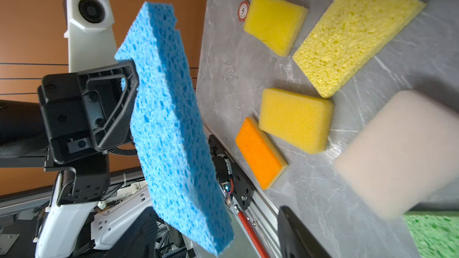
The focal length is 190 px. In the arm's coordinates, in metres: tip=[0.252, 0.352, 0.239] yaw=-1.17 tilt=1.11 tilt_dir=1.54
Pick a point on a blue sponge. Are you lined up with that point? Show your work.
Blue sponge: pixel (166, 122)
Going straight down, the gripper lands at: (390, 151)
Gap right in the image ≈ -0.031 m
Gap up in the image ≈ 0.039 m
Image right, in the arm's axes = (cos(yaw), sin(yaw)) = (cos(-1.17), sin(-1.17)) = (0.390, -0.921)
Image up, in the arm's axes = (-sin(yaw), cos(yaw)) = (0.921, 0.390)
Move = gap right × image right + gap up × image up = -0.031 × (0.390, -0.921) + 0.039 × (0.921, 0.390) = (0.024, 0.044) m
Target = tip + move = (0.252, 0.352) + (0.024, 0.044) = (0.276, 0.396) m
Length of the move = √(0.024² + 0.044²) = 0.050 m
Lined up (within 0.02 m)? 0.050 ≥ 0.02, so no
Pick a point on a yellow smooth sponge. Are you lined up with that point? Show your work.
Yellow smooth sponge: pixel (295, 117)
Going straight down, the gripper lands at: (390, 151)
Gap right in the image ≈ -0.111 m
Gap up in the image ≈ 0.019 m
Image right, in the arm's axes = (cos(yaw), sin(yaw)) = (cos(-1.17), sin(-1.17)) = (0.390, -0.921)
Image up, in the arm's axes = (-sin(yaw), cos(yaw)) = (0.921, 0.390)
Move = gap right × image right + gap up × image up = -0.111 × (0.390, -0.921) + 0.019 × (0.921, 0.390) = (-0.026, 0.110) m
Target = tip + move = (0.252, 0.352) + (-0.026, 0.110) = (0.226, 0.462) m
Length of the move = √((-0.026)² + 0.110²) = 0.113 m
Lined up (within 0.02 m)? 0.113 ≥ 0.02, so no
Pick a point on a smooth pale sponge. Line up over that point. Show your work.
Smooth pale sponge: pixel (420, 145)
Going straight down, the gripper lands at: (390, 151)
Gap right in the image ≈ 0.020 m
Gap up in the image ≈ 0.010 m
Image right, in the arm's axes = (cos(yaw), sin(yaw)) = (cos(-1.17), sin(-1.17)) = (0.390, -0.921)
Image up, in the arm's axes = (-sin(yaw), cos(yaw)) = (0.921, 0.390)
Move = gap right × image right + gap up × image up = 0.020 × (0.390, -0.921) + 0.010 × (0.921, 0.390) = (0.017, -0.015) m
Target = tip + move = (0.252, 0.352) + (0.017, -0.015) = (0.269, 0.337) m
Length of the move = √(0.017² + (-0.015)²) = 0.023 m
Lined up already (within 0.02 m)? 0.023 ≥ 0.02, so no
